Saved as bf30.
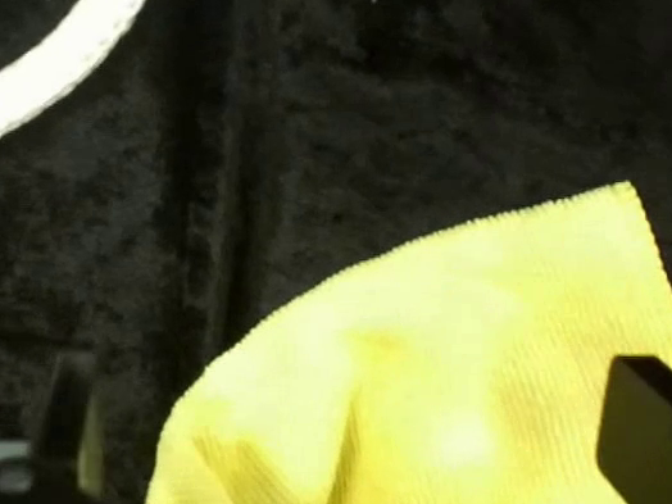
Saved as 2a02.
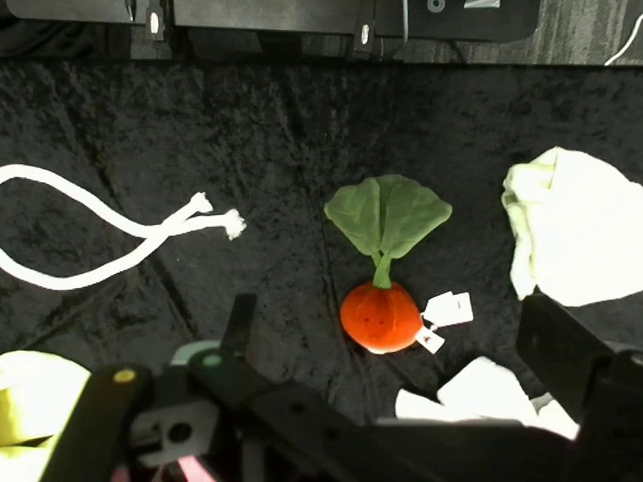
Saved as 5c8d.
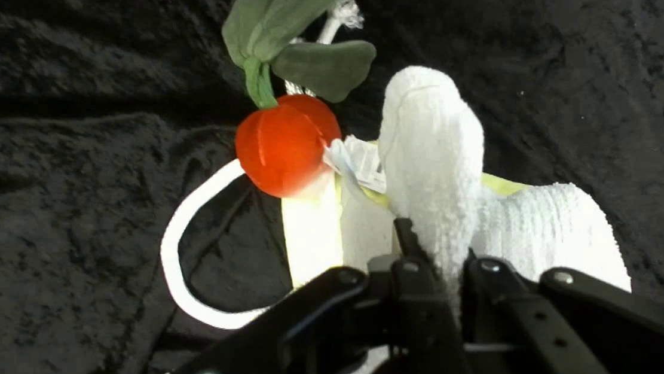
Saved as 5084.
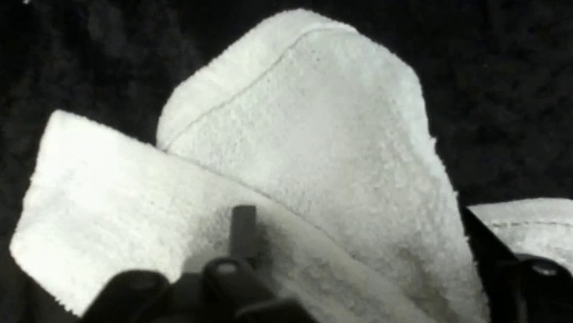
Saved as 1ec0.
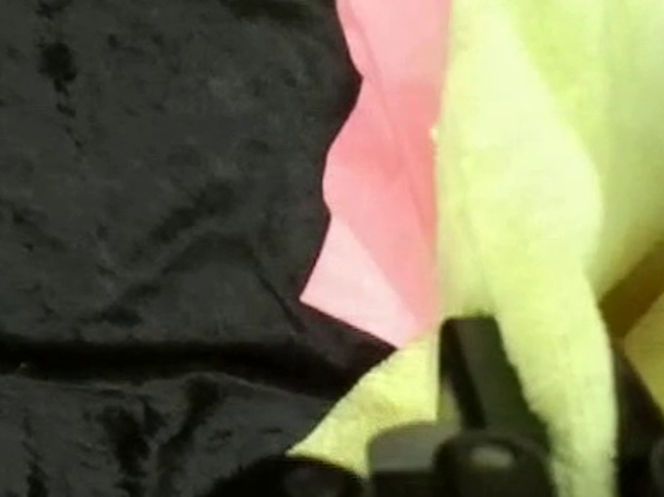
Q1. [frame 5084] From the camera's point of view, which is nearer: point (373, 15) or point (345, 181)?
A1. Point (345, 181)

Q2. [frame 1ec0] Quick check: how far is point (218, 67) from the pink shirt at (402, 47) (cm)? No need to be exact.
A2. 9 centimetres

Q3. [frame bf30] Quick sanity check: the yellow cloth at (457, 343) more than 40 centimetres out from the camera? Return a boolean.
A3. False

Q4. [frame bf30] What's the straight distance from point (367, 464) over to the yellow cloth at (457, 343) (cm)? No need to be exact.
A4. 3 centimetres

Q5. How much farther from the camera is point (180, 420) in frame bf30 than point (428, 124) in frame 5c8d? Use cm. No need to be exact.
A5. 5 centimetres

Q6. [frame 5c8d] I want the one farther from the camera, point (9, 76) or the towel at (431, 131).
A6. Point (9, 76)

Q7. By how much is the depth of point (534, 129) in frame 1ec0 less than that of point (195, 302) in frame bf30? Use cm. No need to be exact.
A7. 8 centimetres

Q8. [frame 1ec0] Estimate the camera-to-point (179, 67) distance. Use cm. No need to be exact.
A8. 40 centimetres

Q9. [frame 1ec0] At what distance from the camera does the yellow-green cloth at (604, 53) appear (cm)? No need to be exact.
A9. 17 centimetres

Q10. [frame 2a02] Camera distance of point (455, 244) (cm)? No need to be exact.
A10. 55 centimetres

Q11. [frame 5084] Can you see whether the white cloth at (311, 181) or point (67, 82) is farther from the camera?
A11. Point (67, 82)

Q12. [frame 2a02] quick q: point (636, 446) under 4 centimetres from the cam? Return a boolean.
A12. False

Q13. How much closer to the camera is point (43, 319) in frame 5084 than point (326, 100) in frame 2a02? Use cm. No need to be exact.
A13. 34 centimetres

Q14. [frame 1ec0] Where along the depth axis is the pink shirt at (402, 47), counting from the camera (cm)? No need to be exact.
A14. 32 centimetres

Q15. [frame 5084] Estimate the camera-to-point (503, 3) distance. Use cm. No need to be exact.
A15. 19 centimetres

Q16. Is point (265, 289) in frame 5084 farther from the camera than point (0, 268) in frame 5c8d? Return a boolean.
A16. False

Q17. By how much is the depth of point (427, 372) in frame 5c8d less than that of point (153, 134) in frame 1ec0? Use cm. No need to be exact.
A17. 34 centimetres

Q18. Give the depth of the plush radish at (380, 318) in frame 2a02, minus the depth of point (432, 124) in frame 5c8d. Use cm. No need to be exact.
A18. 34 centimetres

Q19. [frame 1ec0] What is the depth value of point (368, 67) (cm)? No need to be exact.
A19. 34 centimetres

